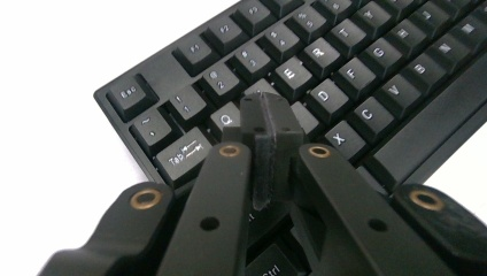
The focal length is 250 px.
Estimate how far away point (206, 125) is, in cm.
11.4
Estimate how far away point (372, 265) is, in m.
0.043
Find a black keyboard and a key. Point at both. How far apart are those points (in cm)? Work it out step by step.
Black keyboard: at (375, 64), depth ≈ 12.0 cm
Key: at (179, 159), depth ≈ 10.4 cm
Offset in the image plane ≈ 10.0 cm
Depth offset = 12.0 - 10.4 = 1.6 cm
Total distance = √(offset in the image plane² + depth offset²) = √(10.0² + 1.6²) = 10.1 cm
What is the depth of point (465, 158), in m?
0.123
